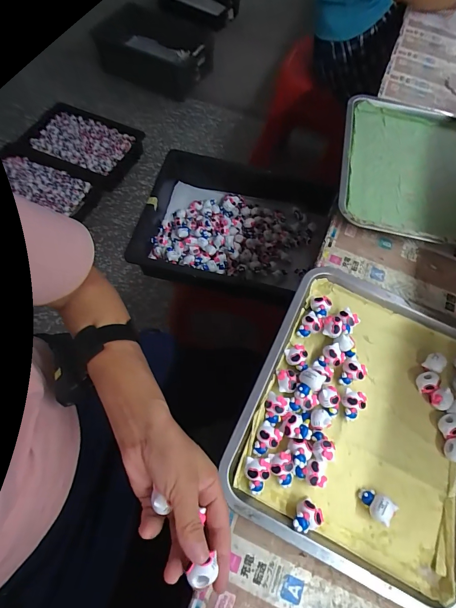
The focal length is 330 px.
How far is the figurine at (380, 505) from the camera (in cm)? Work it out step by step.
Endpoints: (357, 493), (395, 514)
Actual span ≈ 4.5 cm
Span in pixels = sqrt((395 - 357)^2 + (514 - 493)^2) = 43 px
Distance = focal length * actual span / span in pixels = 330 * 4.5 / 43 = 34.5 cm
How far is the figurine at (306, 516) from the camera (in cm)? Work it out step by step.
Endpoints: (306, 498), (306, 533)
Actual span ≈ 3.5 cm
Span in pixels = 533 - 498 = 35 px
Distance = focal length * actual span / span in pixels = 330 * 3.5 / 35 = 33.0 cm
